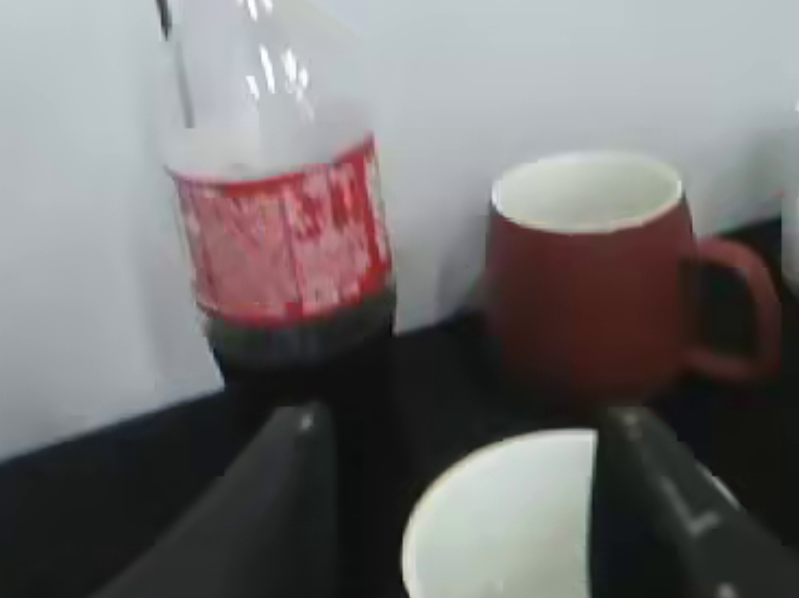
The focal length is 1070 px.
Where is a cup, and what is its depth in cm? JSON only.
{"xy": [595, 255], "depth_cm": 38.8}
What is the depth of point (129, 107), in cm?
40.7
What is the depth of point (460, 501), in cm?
26.6
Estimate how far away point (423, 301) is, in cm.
48.8
